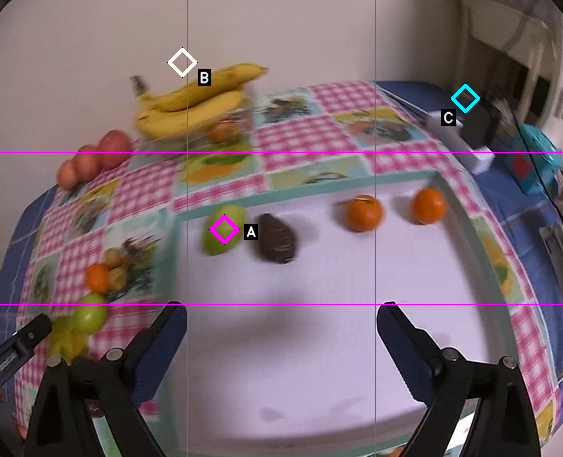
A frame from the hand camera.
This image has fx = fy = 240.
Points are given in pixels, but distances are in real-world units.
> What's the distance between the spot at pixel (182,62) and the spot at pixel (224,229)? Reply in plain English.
~369 mm
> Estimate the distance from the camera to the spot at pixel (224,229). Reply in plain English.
The spot at pixel (224,229) sits about 209 mm away.
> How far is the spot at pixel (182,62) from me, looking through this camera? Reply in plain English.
346 mm.
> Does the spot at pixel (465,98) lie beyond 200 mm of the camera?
yes
